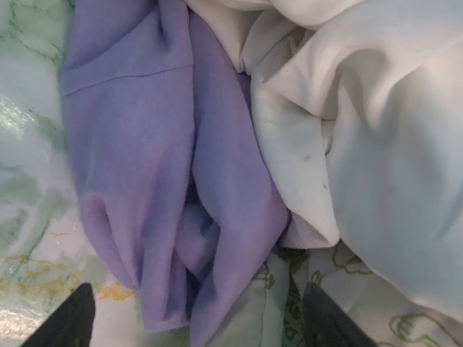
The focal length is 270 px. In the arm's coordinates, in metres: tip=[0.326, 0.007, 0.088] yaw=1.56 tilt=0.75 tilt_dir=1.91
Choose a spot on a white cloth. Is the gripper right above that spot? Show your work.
White cloth: at (400, 127)
Going straight down, the gripper lands at: (125, 240)
Offset right in the image ≈ 0.071 m
Offset up in the image ≈ 0.054 m
Image right, in the arm's axes = (cos(yaw), sin(yaw)) = (cos(1.56), sin(1.56)) = (0.011, 1.000)
Image up, in the arm's axes = (-sin(yaw), cos(yaw)) = (-1.000, 0.011)
Move = offset right × image right + offset up × image up = 0.071 × (0.011, 1.000) + 0.054 × (-1.000, 0.011) = (-0.053, 0.072) m
New position = tip + move = (0.326, 0.007) + (-0.053, 0.072) = (0.273, 0.079) m
Distance to move = √((-0.053)² + 0.072²) = 0.089 m
Lined up (within 0.02 m)? 0.089 ≥ 0.02, so no
